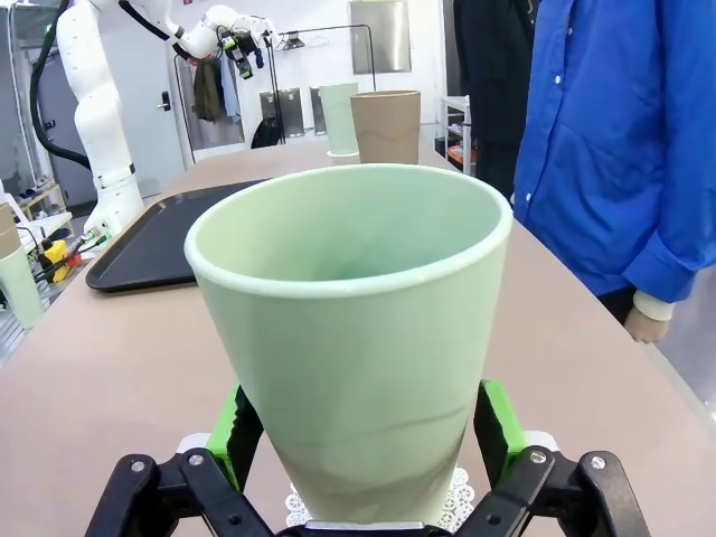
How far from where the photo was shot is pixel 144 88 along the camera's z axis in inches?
136.45

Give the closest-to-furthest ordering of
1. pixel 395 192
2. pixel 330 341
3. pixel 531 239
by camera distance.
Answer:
pixel 330 341 → pixel 395 192 → pixel 531 239

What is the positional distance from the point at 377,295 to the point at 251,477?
19.2 centimetres

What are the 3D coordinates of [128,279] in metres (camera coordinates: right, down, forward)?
(-0.276, -0.005, 0.429)

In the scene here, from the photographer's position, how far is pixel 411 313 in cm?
6.9

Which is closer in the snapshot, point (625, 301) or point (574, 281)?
point (574, 281)

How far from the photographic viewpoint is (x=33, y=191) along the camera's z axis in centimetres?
250.0

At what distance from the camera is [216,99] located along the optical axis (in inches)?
141.66

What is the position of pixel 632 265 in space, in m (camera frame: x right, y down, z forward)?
(0.378, -0.024, 0.475)

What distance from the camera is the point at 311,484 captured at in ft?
0.363

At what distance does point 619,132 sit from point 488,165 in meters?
1.946

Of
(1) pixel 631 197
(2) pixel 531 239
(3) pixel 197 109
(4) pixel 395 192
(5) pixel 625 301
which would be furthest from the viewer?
(3) pixel 197 109

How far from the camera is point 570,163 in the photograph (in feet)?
1.737

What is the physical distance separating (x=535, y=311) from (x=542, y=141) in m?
0.395

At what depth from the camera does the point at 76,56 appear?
2.157ft

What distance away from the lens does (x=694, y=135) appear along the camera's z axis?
35.2 centimetres

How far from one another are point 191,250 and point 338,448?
0.185 ft

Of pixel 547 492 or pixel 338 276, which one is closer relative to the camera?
pixel 547 492

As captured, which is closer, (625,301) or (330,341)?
(330,341)

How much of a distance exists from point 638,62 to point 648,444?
0.468m

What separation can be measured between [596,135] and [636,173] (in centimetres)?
7.7

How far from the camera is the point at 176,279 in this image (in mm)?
408

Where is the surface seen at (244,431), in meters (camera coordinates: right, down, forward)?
(-0.034, 0.044, 0.112)
